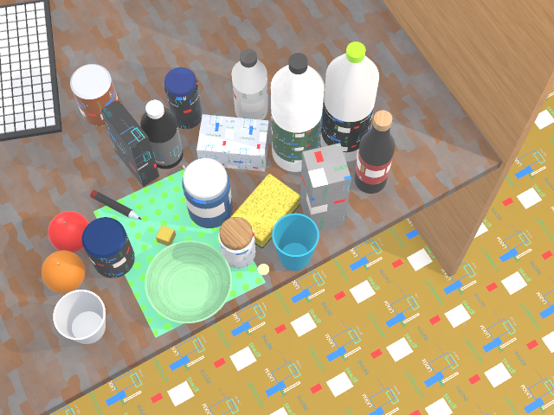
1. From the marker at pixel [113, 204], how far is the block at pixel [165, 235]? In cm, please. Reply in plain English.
Just about 12 cm.
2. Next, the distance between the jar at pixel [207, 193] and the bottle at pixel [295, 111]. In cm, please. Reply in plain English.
My estimate is 20 cm.
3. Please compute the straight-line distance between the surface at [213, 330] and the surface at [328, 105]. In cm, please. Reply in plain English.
I get 87 cm.
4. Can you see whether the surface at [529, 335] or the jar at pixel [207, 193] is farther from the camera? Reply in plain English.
My answer is the surface at [529, 335].
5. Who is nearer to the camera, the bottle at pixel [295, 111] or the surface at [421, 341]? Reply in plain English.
The bottle at pixel [295, 111].
